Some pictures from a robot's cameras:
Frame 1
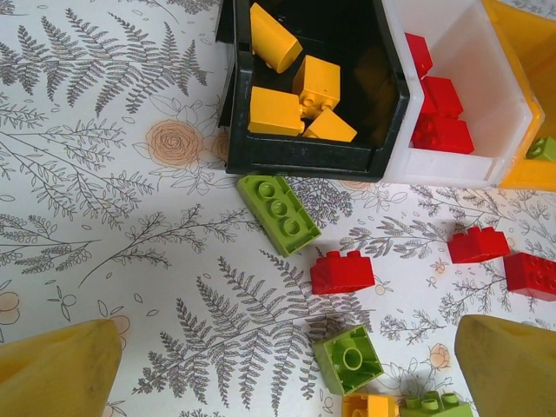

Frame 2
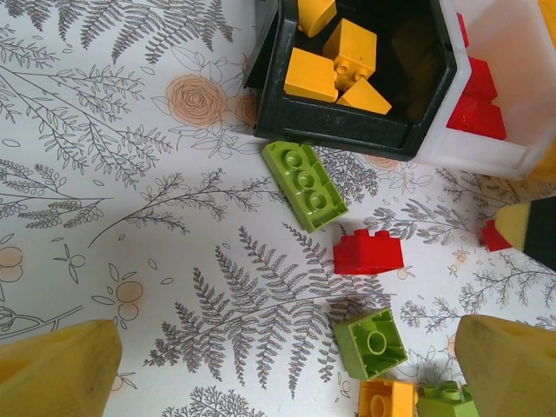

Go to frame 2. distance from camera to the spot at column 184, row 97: 22.5 cm.
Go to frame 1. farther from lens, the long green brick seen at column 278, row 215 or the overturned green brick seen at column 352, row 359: The long green brick.
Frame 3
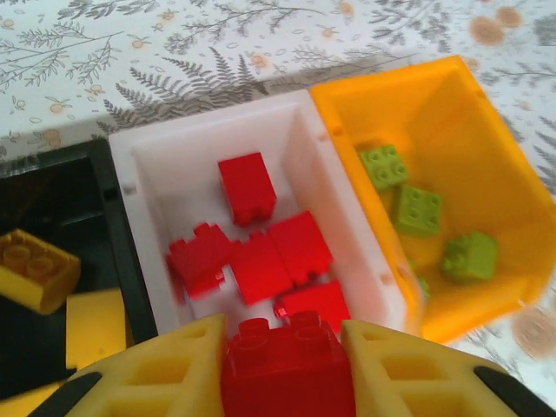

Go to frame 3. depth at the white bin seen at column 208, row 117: 19.5 cm.
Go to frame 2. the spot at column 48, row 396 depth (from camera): 6.8 cm.
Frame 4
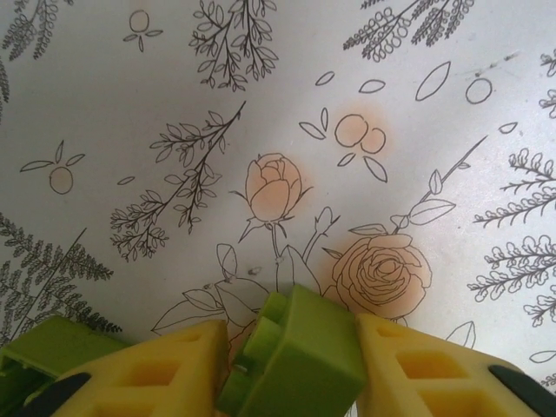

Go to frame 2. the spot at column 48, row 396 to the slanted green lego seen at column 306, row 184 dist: 18.2 cm.
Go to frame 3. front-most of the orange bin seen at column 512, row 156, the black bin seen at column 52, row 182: The black bin.
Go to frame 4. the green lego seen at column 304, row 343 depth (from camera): 6.9 cm.
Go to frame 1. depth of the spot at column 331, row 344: 21.5 cm.
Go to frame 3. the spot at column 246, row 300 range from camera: 20.8 cm.
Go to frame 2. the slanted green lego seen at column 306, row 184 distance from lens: 22.9 cm.
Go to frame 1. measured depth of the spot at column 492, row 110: 29.4 cm.
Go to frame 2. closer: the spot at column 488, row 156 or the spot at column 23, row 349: The spot at column 23, row 349.
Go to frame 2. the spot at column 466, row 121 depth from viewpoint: 28.1 cm.
